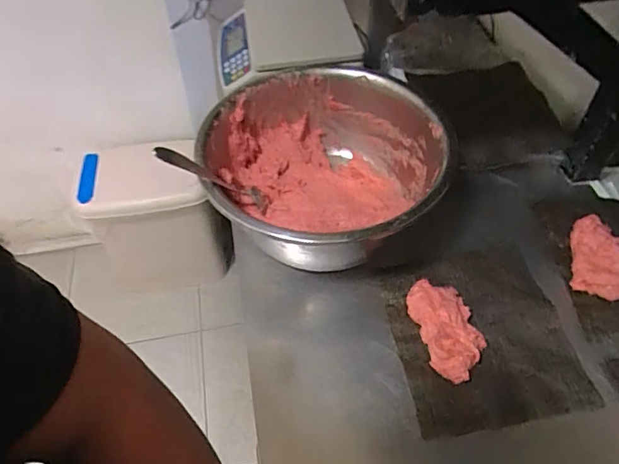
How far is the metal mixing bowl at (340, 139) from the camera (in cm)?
61.1
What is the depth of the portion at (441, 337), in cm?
53.5
